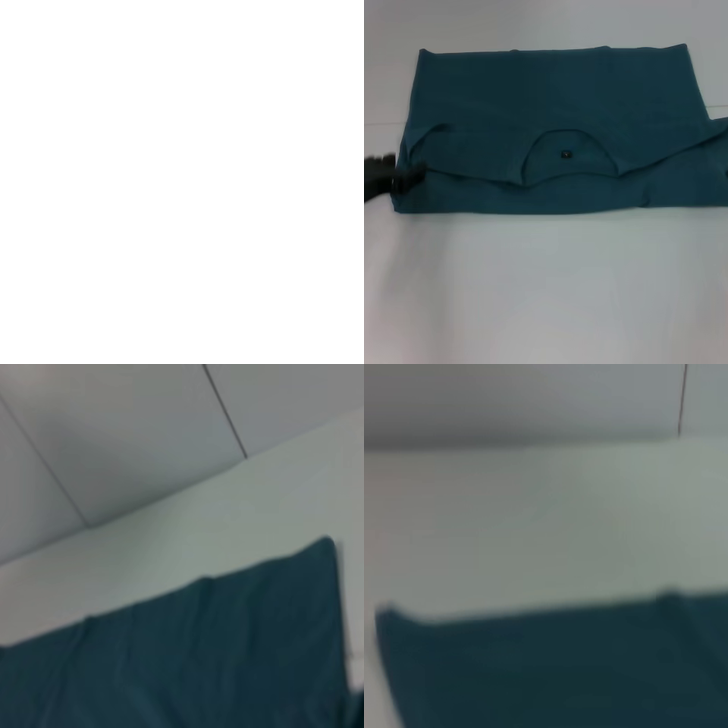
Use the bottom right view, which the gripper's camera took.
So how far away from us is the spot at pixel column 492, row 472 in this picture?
Around 31.0 in.
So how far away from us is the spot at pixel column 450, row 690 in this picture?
Around 16.8 in.
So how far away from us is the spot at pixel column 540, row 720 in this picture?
Around 15.9 in.
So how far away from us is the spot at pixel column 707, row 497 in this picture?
Around 29.6 in.
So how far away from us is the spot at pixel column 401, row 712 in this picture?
Around 16.1 in.
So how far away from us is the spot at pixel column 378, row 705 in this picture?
Around 16.4 in.
